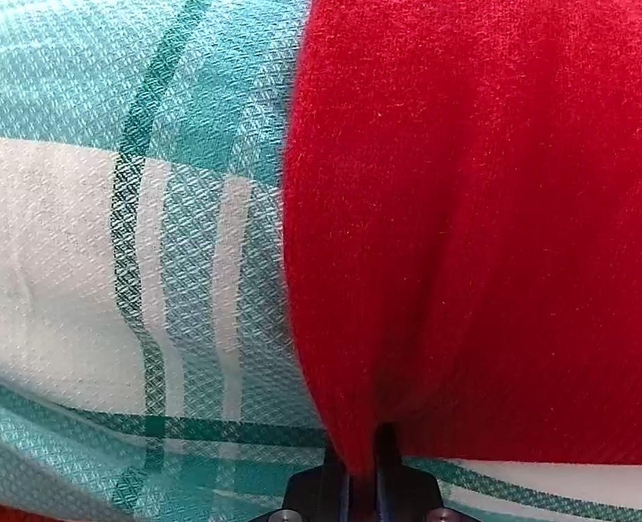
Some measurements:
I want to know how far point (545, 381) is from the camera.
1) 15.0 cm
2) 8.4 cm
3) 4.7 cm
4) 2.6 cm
2) 8.4 cm
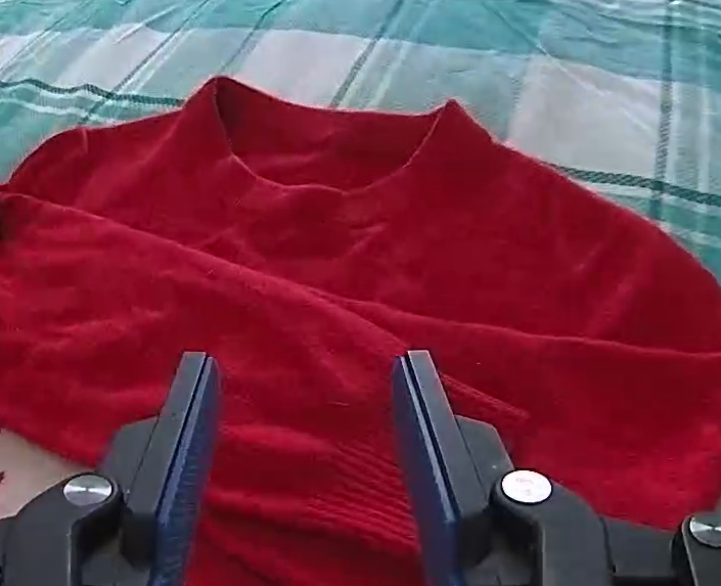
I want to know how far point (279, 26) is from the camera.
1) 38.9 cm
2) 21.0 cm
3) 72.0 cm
1) 38.9 cm
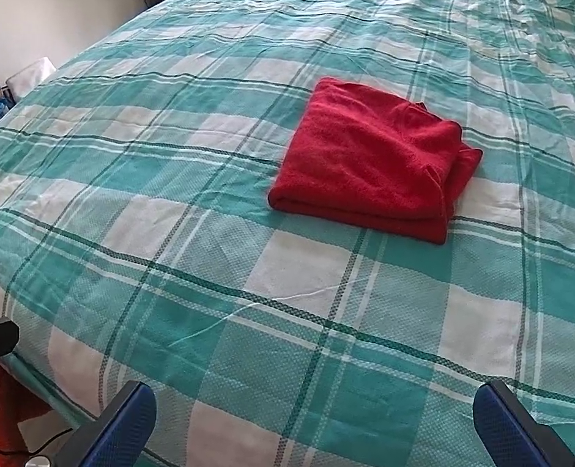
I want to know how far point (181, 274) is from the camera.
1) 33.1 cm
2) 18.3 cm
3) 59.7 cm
1) 33.1 cm
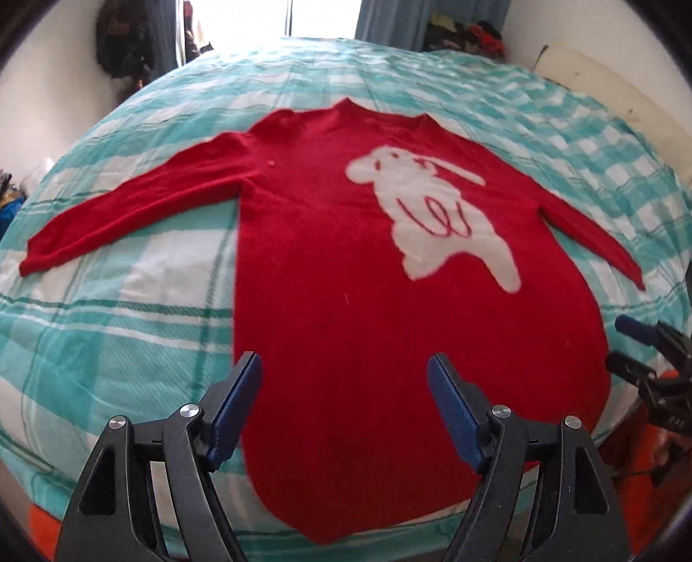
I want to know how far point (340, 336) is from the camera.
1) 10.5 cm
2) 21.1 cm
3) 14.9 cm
3) 14.9 cm
